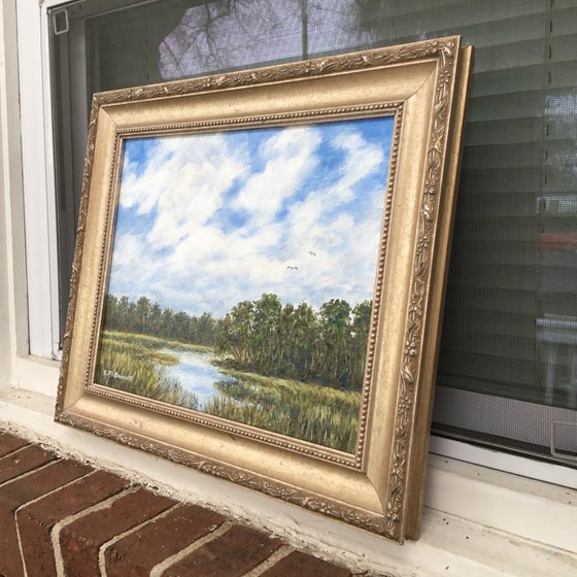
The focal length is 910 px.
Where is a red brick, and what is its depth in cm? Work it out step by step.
Location: (227, 554)
Edges: (163, 574), (278, 540)
Span in pixels = sqrt((278 - 163)^2 + (574 - 540)^2) = 120 px
True span ≈ 10.1 cm
Depth = focal length * true span / span in pixels = 910 * 10.1 / 120 = 76.6 cm
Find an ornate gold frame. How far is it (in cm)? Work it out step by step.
Location: (398, 276)
Edges: (270, 495), (328, 58)
Span in pixels = sqrt((328 - 270)^2 + (495 - 58)^2) = 441 px
True span ≈ 34.9 cm
Depth = focal length * true span / span in pixels = 910 * 34.9 / 441 = 72.0 cm
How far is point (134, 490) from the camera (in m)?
0.875
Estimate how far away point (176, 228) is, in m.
0.838
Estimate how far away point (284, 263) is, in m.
0.766
